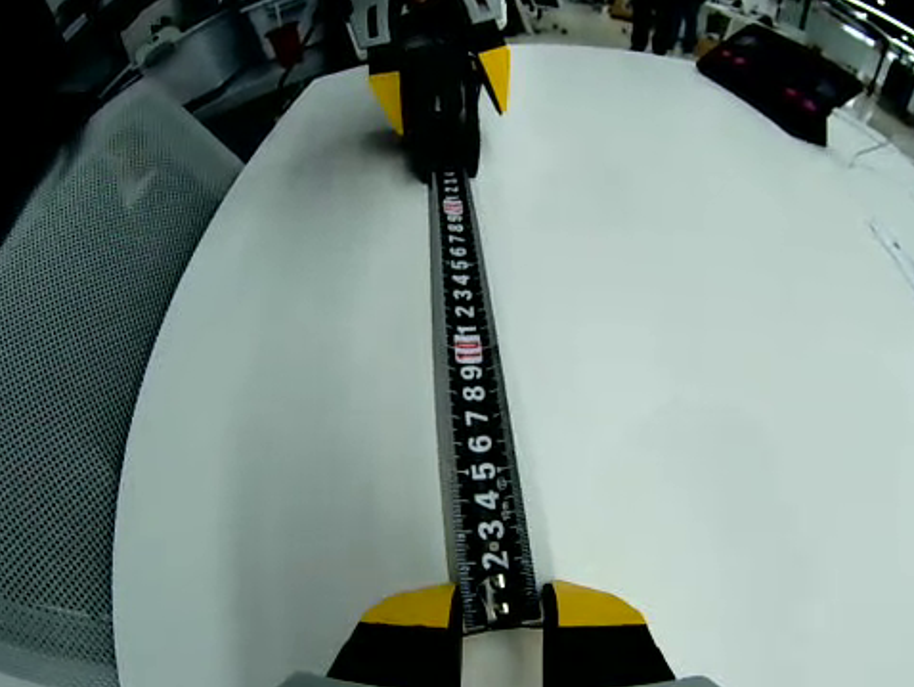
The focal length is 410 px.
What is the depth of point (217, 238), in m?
0.233
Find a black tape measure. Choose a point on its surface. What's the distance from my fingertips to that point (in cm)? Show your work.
Where the fingertips would meet: pixel (515, 570), depth: about 12.5 cm
Black tape measure: pixel (496, 580), depth: about 11.5 cm
Forward = object depth - fingertip depth = 11.5 - 12.5 = -1.0 cm
Right of the fingertips: about -0.6 cm
Down from the fingertips: about -0.1 cm
Distance = sqrt(forward^2 + right^2 + down^2) = sqrt((-1.0)^2 + (-0.6)^2 + (-0.1)^2) = 1.2 cm
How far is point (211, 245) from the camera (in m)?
0.229
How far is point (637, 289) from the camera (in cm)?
18.8
